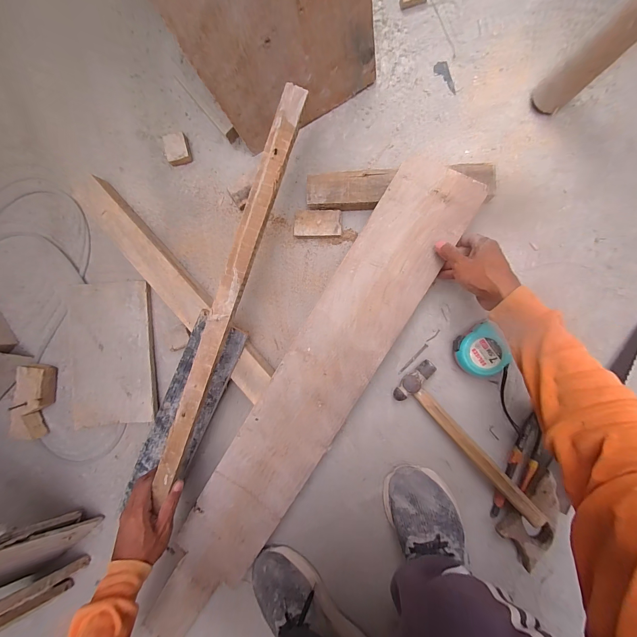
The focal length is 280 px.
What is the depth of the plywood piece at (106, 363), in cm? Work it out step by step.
Edge pixels: (105, 282), (115, 424)
Real size ≈ 28.1 cm
Size in the image = sqrt((115 - 105)^2 + (424 - 282)^2) = 142 px
Distance from the camera = focal length * real size / size in the image = 280 * 28.1 / 142 = 55.4 cm
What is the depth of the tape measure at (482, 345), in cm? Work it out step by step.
Edge pixels: (472, 327), (502, 372)
Real size ≈ 9.1 cm
Size in the image = sqrt((502 - 472)^2 + (372 - 327)^2) = 54 px
Distance from the camera = focal length * real size / size in the image = 280 * 9.1 / 54 = 47.2 cm
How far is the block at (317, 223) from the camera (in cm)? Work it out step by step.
Edge pixels: (293, 223), (341, 223)
Real size ≈ 8.8 cm
Size in the image = 341 - 293 = 48 px
Distance from the camera = focal length * real size / size in the image = 280 * 8.8 / 48 = 51.3 cm
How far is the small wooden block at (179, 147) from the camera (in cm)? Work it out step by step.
Edge pixels: (172, 133), (180, 165)
Real size ≈ 6.6 cm
Size in the image = sqrt((180 - 172)^2 + (165 - 133)^2) = 33 px
Distance from the camera = focal length * real size / size in the image = 280 * 6.6 / 33 = 56.0 cm
